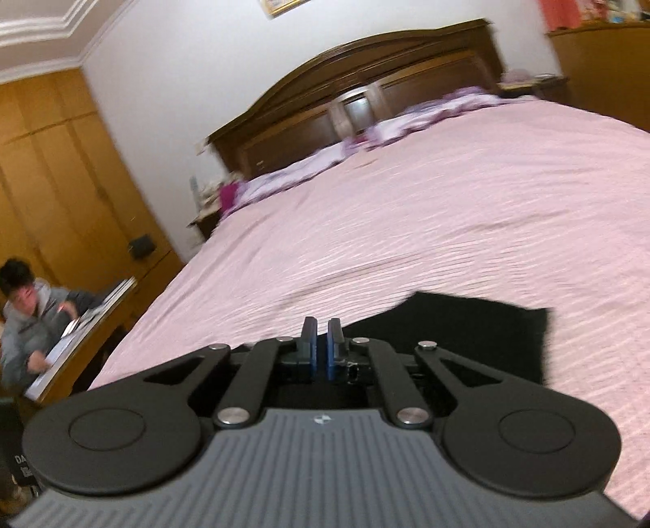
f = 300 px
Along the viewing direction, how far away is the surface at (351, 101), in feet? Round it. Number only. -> 6
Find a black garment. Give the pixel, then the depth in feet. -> (466, 328), 1 foot
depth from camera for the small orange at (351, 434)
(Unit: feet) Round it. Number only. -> Can't see any small orange.
